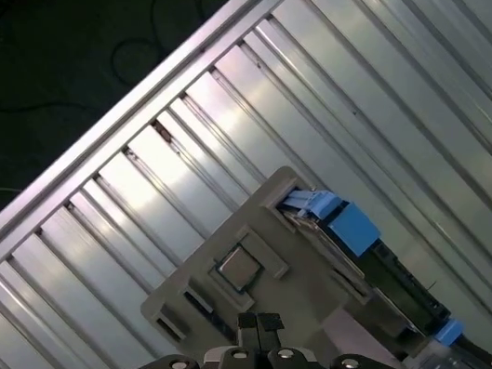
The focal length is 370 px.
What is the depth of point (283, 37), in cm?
37.9
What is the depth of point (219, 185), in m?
0.376
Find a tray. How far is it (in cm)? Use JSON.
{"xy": [301, 286], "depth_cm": 36.9}
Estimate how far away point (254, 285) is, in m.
0.367
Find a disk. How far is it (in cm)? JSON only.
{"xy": [347, 225], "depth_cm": 21.8}
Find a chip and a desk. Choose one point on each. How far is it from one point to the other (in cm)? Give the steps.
Chip: pixel (238, 265), depth ≈ 35.9 cm
Desk: pixel (356, 81), depth ≈ 38.0 cm
Gap across the image ≈ 22.2 cm
Depth gap = 38.0 − 35.9 = 2.1 cm
Total distance = √(gap across the image² + depth gap²) = √(22.2² + 2.1²) = 22.3 cm
